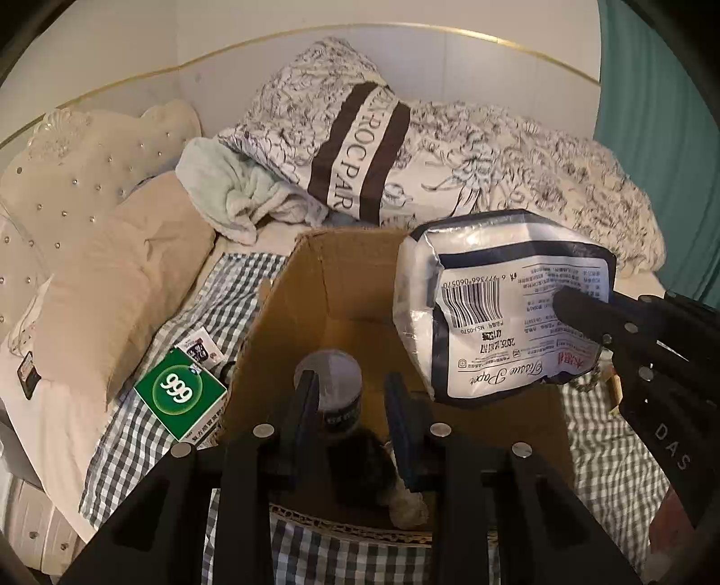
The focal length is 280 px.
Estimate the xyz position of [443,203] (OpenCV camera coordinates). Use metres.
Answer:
(0.159, -0.176, 0.423)

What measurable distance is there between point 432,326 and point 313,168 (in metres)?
0.416

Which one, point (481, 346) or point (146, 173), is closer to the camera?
point (481, 346)

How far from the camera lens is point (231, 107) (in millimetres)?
1039

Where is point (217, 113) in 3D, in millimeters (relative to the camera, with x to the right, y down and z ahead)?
(-694, -1026, 1069)

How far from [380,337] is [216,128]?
1473 millimetres

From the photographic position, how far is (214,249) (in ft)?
1.743

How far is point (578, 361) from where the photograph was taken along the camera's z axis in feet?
0.369

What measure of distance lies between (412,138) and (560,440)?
484mm

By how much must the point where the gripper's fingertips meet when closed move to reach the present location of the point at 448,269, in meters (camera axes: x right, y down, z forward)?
(0.044, -0.052, -0.014)

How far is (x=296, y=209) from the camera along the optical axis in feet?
1.830

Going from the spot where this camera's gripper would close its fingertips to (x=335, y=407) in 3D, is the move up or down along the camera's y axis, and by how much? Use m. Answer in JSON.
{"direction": "down", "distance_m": 0.049}

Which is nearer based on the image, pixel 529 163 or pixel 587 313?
pixel 587 313

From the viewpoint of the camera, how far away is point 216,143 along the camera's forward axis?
1.658 feet

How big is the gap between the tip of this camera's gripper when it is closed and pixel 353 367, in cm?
11.8

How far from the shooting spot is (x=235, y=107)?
1.038 metres

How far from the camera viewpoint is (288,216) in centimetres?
57.9

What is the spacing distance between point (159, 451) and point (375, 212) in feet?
1.587

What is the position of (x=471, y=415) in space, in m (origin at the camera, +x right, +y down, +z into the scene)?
(0.139, 0.121, 0.277)

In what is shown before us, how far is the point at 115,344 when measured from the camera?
26.0 cm

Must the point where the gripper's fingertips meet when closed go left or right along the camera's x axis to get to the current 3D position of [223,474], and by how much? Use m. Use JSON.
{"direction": "left", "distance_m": 0.032}

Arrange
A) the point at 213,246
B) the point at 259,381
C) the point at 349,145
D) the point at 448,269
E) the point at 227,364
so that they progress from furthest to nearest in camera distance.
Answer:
the point at 213,246
the point at 349,145
the point at 227,364
the point at 259,381
the point at 448,269

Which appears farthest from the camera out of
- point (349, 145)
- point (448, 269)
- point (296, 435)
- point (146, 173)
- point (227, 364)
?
point (146, 173)

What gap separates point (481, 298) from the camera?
0.388 ft

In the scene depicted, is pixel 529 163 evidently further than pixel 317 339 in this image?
Yes

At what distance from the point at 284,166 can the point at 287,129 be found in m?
0.096

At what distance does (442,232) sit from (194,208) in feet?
1.778
